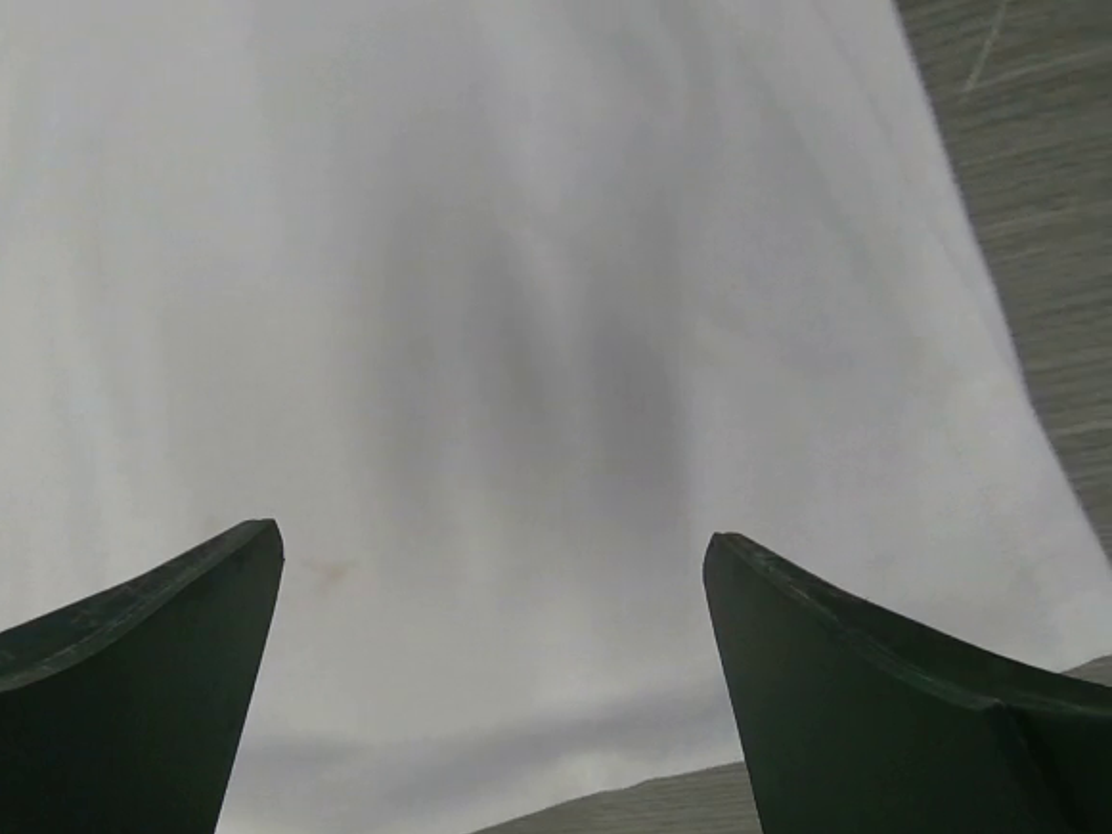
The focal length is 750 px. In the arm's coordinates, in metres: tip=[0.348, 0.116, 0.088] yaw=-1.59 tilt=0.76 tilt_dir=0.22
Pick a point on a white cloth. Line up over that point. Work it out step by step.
White cloth: pixel (513, 297)
Where the gripper would land: (547, 485)
Gap right in the picture ≈ -0.010 m
Gap up in the picture ≈ 0.055 m
Picture right, in the arm's axes = (cos(yaw), sin(yaw)) = (cos(-1.59), sin(-1.59)) = (-0.019, -1.000)
Picture up, in the arm's axes = (-sin(yaw), cos(yaw)) = (1.000, -0.019)
Move = gap right × picture right + gap up × picture up = -0.010 × (-0.019, -1.000) + 0.055 × (1.000, -0.019) = (0.055, 0.009) m
New position = tip + move = (0.348, 0.116) + (0.055, 0.009) = (0.403, 0.125) m
Distance to move = √(0.055² + 0.009²) = 0.056 m
Lined up before the move (within 0.02 m)? 0.056 ≥ 0.02, so no
